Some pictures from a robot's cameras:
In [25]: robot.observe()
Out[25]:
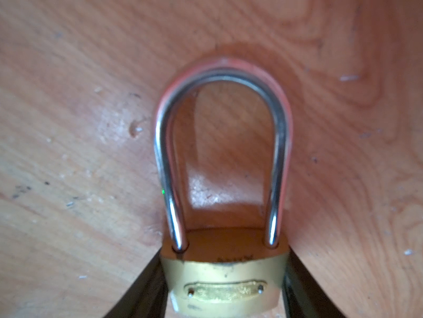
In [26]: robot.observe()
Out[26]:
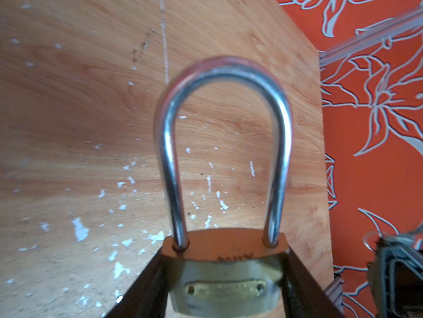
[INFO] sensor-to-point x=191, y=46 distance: 266 mm
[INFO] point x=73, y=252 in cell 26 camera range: 172 mm
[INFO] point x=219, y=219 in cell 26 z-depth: 275 mm
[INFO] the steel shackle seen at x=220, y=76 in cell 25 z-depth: 55 mm
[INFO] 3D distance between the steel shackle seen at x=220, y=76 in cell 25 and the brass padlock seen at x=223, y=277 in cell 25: 72 mm
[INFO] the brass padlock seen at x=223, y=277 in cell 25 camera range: 75 mm
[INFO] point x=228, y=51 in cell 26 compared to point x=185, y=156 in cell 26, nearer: point x=185, y=156 in cell 26
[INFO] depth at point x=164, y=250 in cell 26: 81 mm
